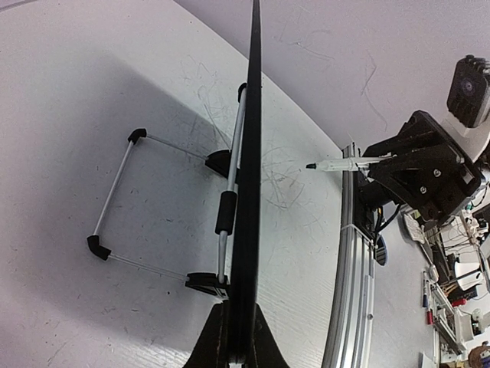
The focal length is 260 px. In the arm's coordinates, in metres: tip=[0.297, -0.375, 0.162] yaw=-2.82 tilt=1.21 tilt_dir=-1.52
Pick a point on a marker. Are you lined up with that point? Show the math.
Marker: pixel (341, 164)
Spot straight below the gripper: (136, 328)
Error right in the image ~ 0.075 m
Error up in the image ~ 0.102 m
Image right, in the arm's axes = (cos(yaw), sin(yaw)) = (cos(-2.82), sin(-2.82)) = (-0.949, -0.316)
Image up, in the arm's axes = (-sin(yaw), cos(yaw)) = (0.316, -0.949)
Move = error right * image right + error up * image up = 0.075 * (-0.949, -0.316) + 0.102 * (0.316, -0.949) = (-0.039, -0.120) m
New position = tip + move = (0.297, -0.375) + (-0.039, -0.120) = (0.258, -0.495) m
Length of the move = sqrt((-0.039)**2 + (-0.120)**2) = 0.126 m
Lined up (within 0.02 m)? 0.126 >= 0.02, so no
